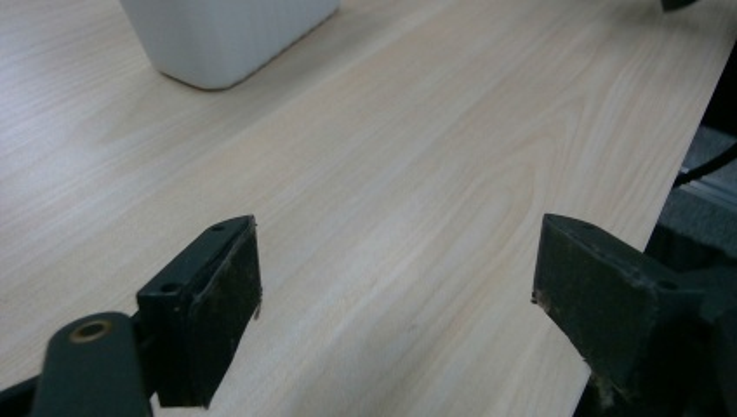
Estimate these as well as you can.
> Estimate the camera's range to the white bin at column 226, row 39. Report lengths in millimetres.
about 207 mm
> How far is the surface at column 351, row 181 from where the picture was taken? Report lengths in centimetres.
about 19 cm
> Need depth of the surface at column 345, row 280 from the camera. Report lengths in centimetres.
about 15 cm
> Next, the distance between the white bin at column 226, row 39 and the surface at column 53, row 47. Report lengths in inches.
about 6 in
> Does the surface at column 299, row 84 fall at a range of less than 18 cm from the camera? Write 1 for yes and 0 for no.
0
